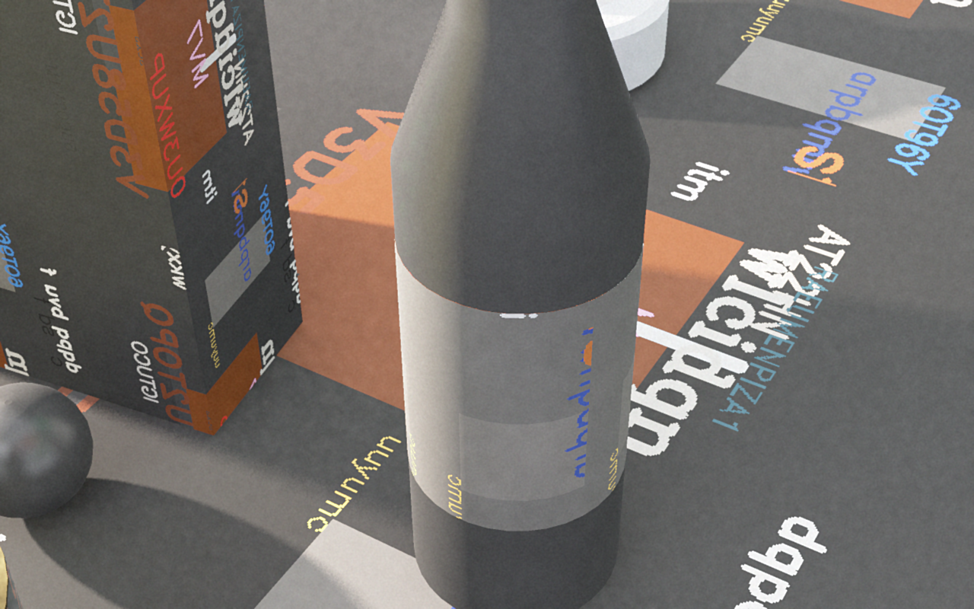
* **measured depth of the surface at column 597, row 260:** 32.0 cm
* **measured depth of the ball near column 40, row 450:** 40.6 cm
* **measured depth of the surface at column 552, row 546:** 37.9 cm
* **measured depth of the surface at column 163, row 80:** 37.5 cm
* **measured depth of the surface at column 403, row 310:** 34.9 cm
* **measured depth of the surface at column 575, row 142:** 30.4 cm
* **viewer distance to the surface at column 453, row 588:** 39.8 cm
